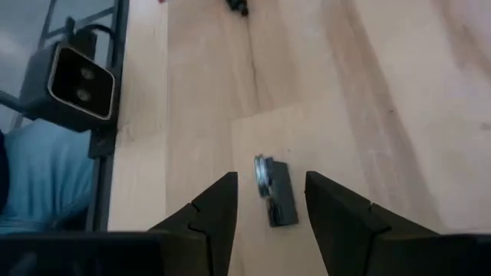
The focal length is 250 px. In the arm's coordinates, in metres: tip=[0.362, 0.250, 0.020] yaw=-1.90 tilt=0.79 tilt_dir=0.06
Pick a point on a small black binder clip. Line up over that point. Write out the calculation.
Small black binder clip: at (275, 191)
Going straight down, the gripper lands at: (281, 188)
Offset right in the image ~ -0.003 m
Offset up in the image ~ -0.001 m
Image right, in the arm's axes = (cos(yaw), sin(yaw)) = (cos(-1.90), sin(-1.90)) = (-0.323, -0.946)
Image up, in the arm's axes = (-sin(yaw), cos(yaw)) = (0.946, -0.323)
Move = offset right * image right + offset up * image up = -0.003 * (-0.323, -0.946) + (-0.001) * (0.946, -0.323) = (0.000, 0.003) m
New position = tip + move = (0.362, 0.250) + (0.000, 0.003) = (0.362, 0.253) m
Distance to move = sqrt(0.000**2 + 0.003**2) = 0.003 m
Already lined up (within 0.02 m)? 0.003 < 0.02, so yes
